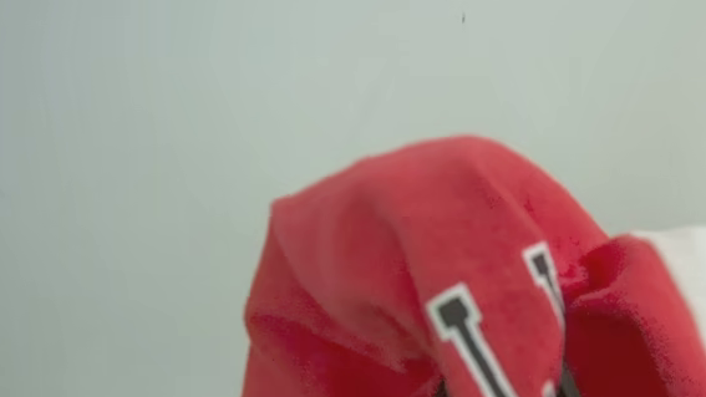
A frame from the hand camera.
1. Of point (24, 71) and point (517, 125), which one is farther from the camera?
point (517, 125)
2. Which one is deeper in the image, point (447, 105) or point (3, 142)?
point (447, 105)
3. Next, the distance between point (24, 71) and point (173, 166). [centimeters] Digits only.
13.6
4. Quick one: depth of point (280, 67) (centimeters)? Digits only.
63.4
